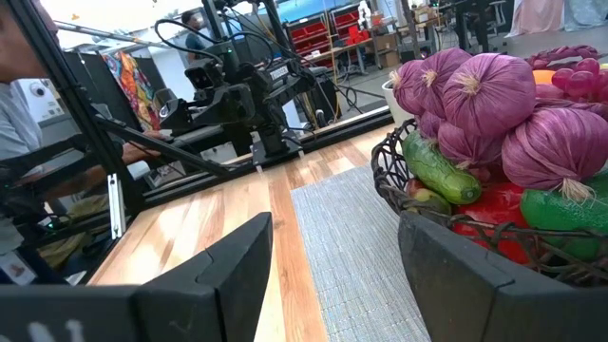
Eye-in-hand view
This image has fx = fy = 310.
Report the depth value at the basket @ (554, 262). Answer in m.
0.188 meters

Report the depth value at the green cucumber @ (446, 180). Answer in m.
0.253 meters

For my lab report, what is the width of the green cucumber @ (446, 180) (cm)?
2.8 centimeters

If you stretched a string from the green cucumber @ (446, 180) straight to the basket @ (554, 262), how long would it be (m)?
0.090 meters

